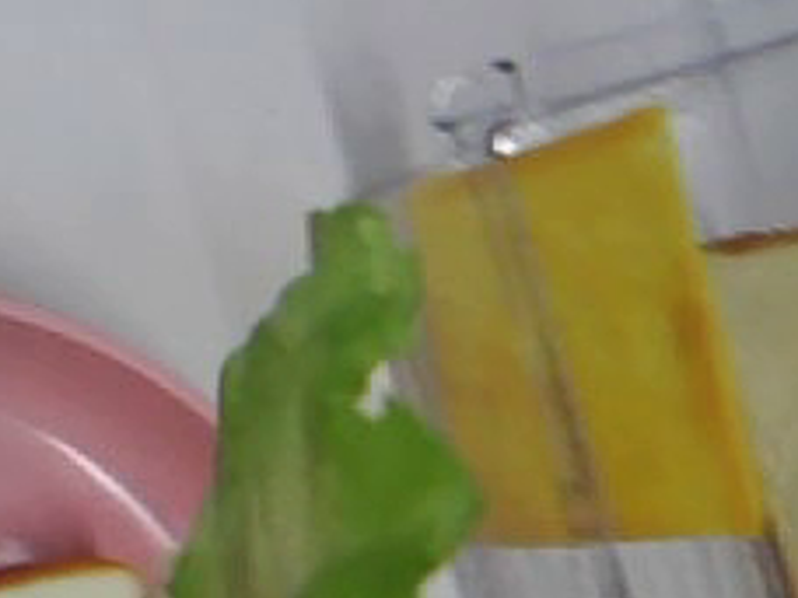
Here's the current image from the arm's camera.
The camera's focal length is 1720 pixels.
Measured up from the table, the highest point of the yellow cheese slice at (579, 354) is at 8.6 centimeters.
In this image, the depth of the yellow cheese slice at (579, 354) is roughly 32.6 centimeters.
